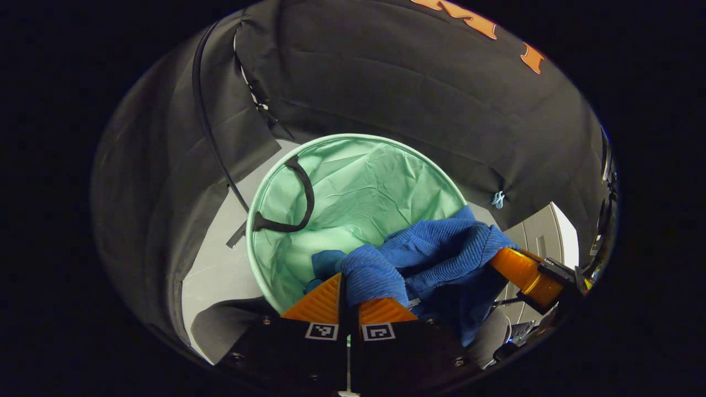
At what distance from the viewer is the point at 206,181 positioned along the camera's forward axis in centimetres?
55.7

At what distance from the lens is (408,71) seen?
1.474 ft

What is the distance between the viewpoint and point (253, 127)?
26.08 inches

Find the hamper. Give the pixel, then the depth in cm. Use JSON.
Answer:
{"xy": [287, 160], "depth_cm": 23.3}

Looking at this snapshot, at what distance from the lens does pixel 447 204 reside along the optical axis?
318 millimetres

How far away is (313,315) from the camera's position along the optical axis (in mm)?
85

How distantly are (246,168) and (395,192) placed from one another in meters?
0.710

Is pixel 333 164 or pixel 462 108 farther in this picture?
pixel 462 108

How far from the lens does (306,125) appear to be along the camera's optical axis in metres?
0.797

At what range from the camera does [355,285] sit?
122 mm

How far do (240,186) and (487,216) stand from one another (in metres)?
1.504

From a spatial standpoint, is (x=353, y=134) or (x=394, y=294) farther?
(x=353, y=134)

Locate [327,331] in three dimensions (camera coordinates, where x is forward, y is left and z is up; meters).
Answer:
(0.066, 0.012, -0.075)

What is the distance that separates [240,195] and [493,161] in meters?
1.081

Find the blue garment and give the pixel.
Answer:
[436,248]

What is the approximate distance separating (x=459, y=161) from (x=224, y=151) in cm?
111.2

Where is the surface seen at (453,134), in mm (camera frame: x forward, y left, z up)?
(640, -452, 335)

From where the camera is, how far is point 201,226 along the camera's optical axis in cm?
53.9

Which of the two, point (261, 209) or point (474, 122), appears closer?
point (261, 209)
